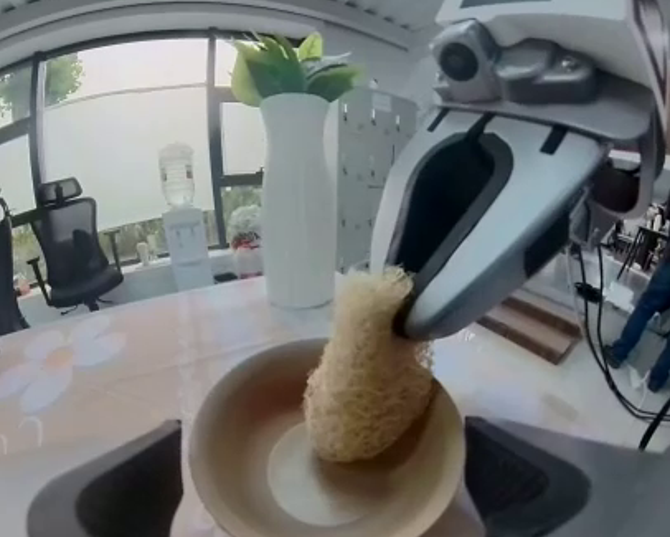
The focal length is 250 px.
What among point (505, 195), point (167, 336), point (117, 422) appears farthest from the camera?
point (167, 336)

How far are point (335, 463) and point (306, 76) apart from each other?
0.319 meters

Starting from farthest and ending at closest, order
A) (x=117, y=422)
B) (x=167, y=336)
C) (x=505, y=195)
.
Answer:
1. (x=167, y=336)
2. (x=117, y=422)
3. (x=505, y=195)

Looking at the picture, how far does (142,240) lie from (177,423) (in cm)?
271.4

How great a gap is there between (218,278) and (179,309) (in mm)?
1981

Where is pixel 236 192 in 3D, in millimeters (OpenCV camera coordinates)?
(-966, -771, 2364)

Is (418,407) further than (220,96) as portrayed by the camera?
No

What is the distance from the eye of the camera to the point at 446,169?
124 millimetres

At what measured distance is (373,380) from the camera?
4.17 inches

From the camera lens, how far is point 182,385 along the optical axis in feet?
0.541

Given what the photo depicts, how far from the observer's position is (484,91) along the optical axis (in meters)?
0.111

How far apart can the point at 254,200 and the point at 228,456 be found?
2.640m

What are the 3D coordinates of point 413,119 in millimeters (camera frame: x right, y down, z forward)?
(772, -1497, 2287)

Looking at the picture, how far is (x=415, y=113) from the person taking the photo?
2.276 metres

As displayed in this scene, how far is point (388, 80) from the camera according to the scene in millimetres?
2527

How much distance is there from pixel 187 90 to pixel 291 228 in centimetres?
262.5

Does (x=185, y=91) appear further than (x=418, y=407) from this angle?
Yes

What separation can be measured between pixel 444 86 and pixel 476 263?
0.106m

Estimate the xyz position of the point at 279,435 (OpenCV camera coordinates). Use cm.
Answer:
(-3.0, 8.9, 11.4)

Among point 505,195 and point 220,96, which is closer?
point 505,195

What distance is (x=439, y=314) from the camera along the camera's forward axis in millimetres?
100

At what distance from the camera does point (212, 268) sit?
6.739 feet

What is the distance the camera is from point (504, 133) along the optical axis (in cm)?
10.4
